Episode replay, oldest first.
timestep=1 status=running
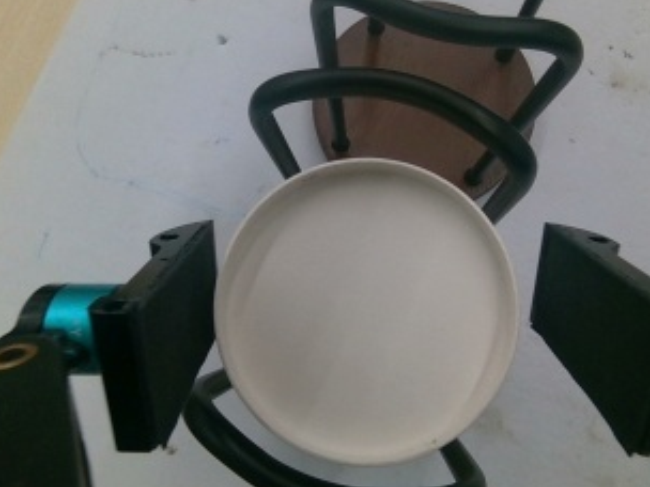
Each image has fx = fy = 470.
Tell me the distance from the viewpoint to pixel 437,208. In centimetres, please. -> ~7.8 cm
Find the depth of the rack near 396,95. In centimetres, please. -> ~10.0 cm
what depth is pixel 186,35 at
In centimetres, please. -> ~25.5 cm
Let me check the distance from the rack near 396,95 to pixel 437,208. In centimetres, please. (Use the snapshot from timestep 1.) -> ~3.4 cm
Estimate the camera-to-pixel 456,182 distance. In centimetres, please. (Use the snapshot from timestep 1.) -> ~21.4 cm
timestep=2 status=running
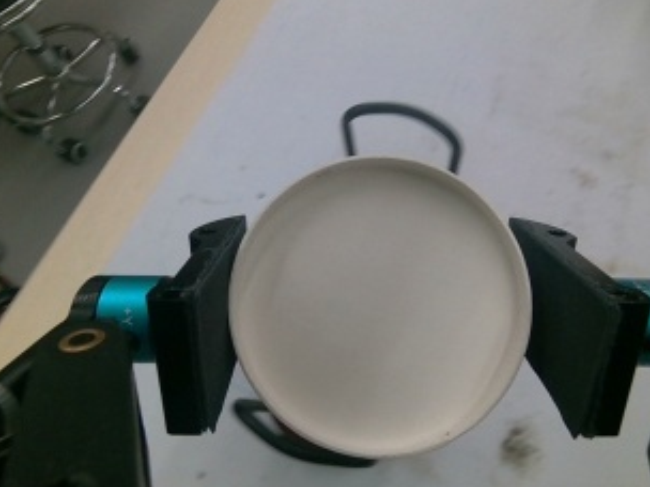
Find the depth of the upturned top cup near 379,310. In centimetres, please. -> ~7.9 cm
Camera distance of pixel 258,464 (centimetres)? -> ~31.0 cm
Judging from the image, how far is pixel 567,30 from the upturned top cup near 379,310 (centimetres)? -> ~44.7 cm
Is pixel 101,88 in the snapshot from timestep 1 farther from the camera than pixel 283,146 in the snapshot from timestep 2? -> no
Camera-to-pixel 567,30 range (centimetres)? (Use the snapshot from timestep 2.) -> ~41.5 cm
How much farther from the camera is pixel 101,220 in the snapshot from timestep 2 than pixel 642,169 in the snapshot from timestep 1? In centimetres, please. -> 20.4 cm
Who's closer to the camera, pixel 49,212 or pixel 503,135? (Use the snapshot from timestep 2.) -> pixel 503,135
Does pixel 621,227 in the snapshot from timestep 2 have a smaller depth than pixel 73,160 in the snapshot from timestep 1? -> no
